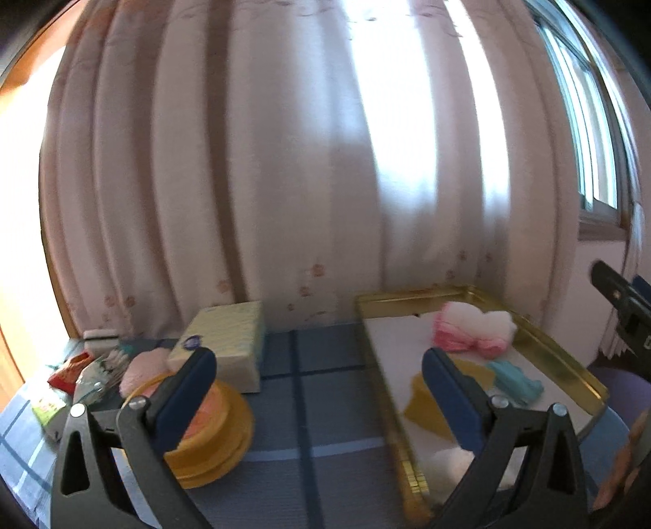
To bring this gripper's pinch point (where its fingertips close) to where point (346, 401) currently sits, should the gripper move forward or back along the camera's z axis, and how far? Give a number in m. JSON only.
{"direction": "forward", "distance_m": 0.092}

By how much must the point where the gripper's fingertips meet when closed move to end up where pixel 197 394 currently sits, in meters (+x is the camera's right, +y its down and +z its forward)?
(-0.048, 0.011, -0.048)

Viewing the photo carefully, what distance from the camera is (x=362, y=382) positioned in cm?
24.7

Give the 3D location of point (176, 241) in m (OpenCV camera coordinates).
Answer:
(-0.189, -0.049, 0.289)

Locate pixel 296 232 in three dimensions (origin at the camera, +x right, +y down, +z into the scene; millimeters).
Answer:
(-29, -60, 315)

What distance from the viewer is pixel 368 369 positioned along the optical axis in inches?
9.74

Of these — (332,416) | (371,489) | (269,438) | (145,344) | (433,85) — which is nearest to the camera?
(371,489)

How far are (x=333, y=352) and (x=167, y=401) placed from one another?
25.4 cm

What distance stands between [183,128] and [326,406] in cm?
35.5

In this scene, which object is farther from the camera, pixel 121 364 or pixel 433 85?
pixel 433 85

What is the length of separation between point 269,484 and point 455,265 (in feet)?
1.264

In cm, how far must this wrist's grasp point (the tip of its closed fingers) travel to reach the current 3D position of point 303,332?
22.6

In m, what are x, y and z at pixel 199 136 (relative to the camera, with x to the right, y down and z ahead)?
(-0.145, -0.173, 0.242)

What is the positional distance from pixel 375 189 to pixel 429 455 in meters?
0.300

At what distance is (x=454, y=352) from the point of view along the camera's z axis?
0.829ft

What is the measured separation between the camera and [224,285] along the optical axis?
327 mm

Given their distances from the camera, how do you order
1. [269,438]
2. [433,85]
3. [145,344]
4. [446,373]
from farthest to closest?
[145,344] → [433,85] → [269,438] → [446,373]

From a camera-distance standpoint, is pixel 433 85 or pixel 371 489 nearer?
pixel 371 489

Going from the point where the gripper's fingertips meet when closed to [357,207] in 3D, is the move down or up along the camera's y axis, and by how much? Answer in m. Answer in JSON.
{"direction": "up", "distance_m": 0.126}

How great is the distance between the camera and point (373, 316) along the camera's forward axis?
34.9cm

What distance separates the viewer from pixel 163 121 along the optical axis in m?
0.224

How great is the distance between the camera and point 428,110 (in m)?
0.275

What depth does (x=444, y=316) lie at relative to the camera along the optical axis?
26.5 centimetres

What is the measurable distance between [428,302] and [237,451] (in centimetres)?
32.6

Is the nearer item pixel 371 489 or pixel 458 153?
pixel 371 489

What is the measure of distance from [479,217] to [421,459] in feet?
1.163

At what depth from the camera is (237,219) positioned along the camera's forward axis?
0.302m
